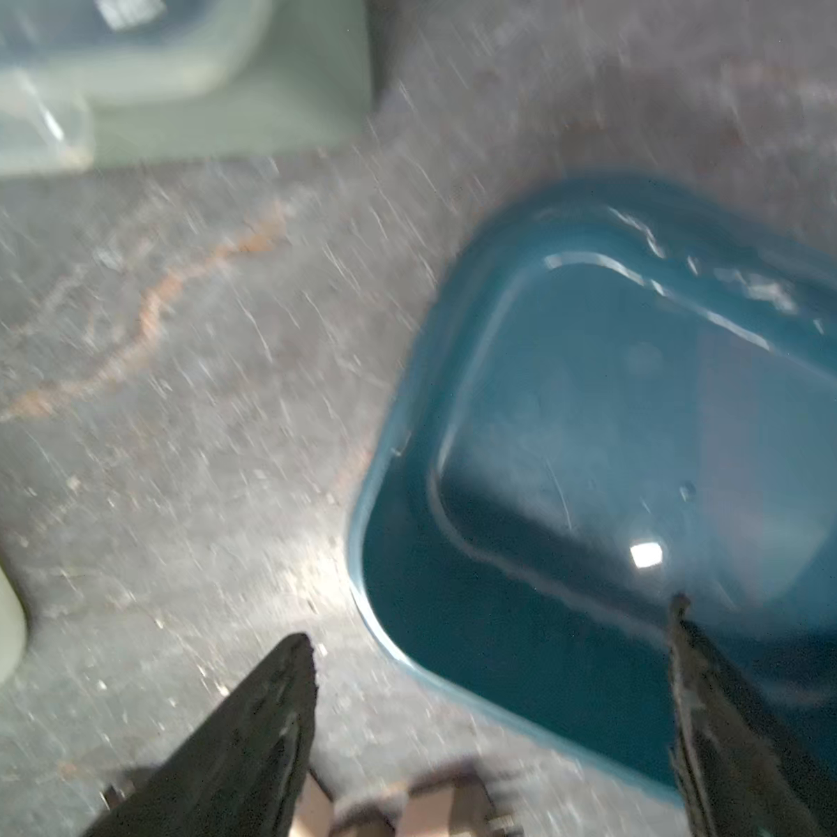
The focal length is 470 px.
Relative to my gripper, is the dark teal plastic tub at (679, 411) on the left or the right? Right.
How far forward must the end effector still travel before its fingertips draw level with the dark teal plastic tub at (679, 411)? About 123mm.
